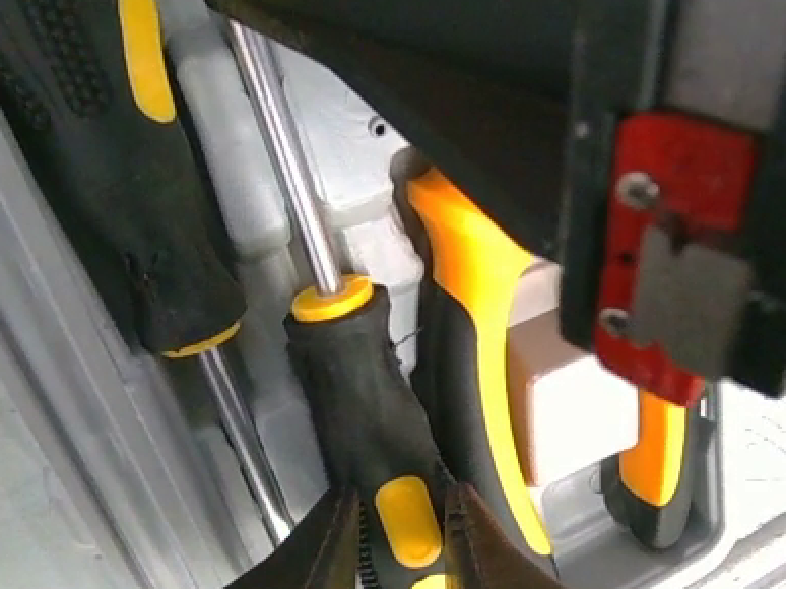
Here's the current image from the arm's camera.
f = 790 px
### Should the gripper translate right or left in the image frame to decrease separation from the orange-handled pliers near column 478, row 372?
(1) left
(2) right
2

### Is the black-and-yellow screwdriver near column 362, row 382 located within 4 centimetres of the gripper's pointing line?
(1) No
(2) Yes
2

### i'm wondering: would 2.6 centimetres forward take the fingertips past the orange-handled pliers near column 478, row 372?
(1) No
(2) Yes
2

